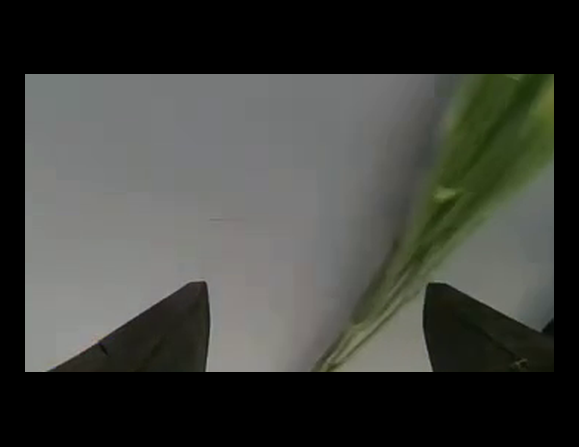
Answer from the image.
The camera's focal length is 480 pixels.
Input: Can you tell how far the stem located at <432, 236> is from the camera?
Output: 157 millimeters
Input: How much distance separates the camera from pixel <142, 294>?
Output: 166 millimeters
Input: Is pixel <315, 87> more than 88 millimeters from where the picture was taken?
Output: Yes
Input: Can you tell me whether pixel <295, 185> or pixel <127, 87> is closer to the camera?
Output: Pixel <127, 87>
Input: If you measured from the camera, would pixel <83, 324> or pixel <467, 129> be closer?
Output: Pixel <467, 129>
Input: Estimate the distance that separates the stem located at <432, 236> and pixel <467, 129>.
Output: 37 millimeters
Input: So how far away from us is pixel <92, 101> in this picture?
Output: 127 millimeters
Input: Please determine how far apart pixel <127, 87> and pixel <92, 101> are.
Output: 11 millimeters
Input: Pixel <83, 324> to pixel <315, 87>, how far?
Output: 117 millimeters
